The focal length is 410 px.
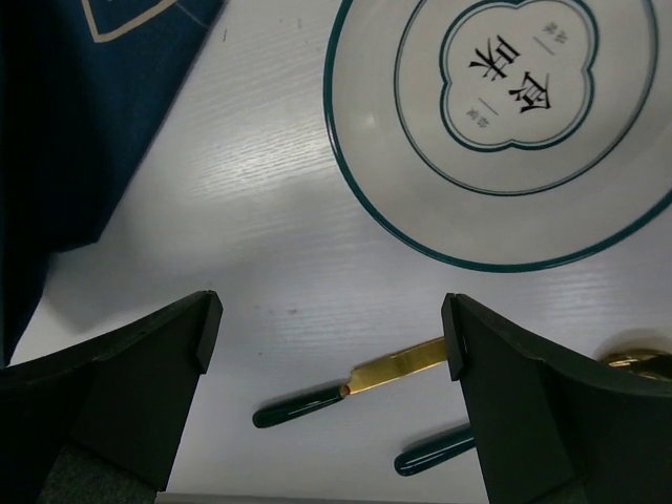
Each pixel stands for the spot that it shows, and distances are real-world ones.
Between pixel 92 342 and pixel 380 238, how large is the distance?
174 millimetres

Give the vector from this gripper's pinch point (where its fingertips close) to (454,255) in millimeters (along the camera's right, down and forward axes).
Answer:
(65, -15, 74)

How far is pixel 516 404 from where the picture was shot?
9.2 centimetres

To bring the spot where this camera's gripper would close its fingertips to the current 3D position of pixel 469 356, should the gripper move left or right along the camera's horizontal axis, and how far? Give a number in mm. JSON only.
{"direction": "right", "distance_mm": 44}

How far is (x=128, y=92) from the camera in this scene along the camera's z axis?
0.854ft

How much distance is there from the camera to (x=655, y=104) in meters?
0.19

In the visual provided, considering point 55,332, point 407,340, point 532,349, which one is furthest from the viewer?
point 55,332

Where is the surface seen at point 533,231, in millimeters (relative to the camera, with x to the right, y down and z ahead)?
(101, -9, 220)

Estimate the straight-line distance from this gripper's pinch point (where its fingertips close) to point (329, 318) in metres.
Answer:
0.13

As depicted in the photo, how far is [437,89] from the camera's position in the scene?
0.21 m

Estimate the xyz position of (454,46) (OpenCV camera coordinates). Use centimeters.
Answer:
(5.4, -10.0, 20.3)

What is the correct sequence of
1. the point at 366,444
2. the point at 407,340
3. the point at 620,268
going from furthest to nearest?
1. the point at 366,444
2. the point at 407,340
3. the point at 620,268

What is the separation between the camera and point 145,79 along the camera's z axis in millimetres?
254

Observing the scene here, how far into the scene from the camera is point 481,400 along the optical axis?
115 mm

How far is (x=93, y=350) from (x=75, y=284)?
0.28m

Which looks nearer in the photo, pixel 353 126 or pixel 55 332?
pixel 353 126

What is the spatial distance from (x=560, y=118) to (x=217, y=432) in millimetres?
330

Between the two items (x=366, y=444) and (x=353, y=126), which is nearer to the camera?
(x=353, y=126)

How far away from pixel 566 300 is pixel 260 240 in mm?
186

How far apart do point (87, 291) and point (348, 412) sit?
225 millimetres

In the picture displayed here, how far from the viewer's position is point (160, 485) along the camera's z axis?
0.361ft

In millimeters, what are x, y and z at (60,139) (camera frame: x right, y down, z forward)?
(-198, -76, 284)

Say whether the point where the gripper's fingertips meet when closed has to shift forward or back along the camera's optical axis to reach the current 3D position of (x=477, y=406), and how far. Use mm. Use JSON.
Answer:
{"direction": "back", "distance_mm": 31}

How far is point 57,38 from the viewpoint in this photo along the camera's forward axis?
0.855 ft

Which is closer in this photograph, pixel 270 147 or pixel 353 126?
pixel 353 126

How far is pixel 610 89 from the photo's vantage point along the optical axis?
190 mm

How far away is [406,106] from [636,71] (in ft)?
0.35
